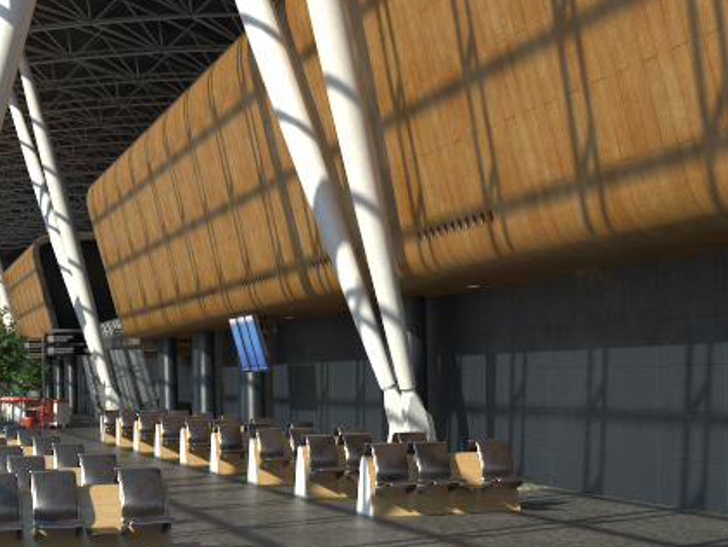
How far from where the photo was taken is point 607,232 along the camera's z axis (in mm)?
16913

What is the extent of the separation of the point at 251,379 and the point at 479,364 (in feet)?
45.4

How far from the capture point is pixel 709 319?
18.1m

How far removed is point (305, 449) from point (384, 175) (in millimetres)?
4373

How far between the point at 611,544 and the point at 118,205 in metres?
32.0

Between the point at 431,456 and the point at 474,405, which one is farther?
the point at 474,405

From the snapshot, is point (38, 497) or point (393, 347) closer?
point (38, 497)

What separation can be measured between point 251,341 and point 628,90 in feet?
63.9

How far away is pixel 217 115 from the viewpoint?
31303mm

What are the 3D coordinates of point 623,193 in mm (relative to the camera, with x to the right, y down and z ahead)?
(2691, -818, 16179)

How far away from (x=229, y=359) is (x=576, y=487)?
896 inches

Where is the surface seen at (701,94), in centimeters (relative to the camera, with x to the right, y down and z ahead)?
(308, -162, 1437)

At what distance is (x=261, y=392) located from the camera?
3799cm

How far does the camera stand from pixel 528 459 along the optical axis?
23.1 meters

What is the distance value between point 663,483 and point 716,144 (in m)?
6.14

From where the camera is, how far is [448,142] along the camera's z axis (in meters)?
20.3

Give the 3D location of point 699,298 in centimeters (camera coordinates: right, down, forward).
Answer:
(397, 32, 1835)

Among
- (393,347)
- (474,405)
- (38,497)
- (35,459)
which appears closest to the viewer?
(38,497)

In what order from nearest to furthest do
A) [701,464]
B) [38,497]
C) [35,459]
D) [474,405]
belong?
1. [38,497]
2. [35,459]
3. [701,464]
4. [474,405]

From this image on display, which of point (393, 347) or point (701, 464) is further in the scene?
point (393, 347)

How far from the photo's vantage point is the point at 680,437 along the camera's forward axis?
1872 centimetres

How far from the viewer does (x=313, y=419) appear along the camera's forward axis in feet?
114

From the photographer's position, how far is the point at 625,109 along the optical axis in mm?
15747
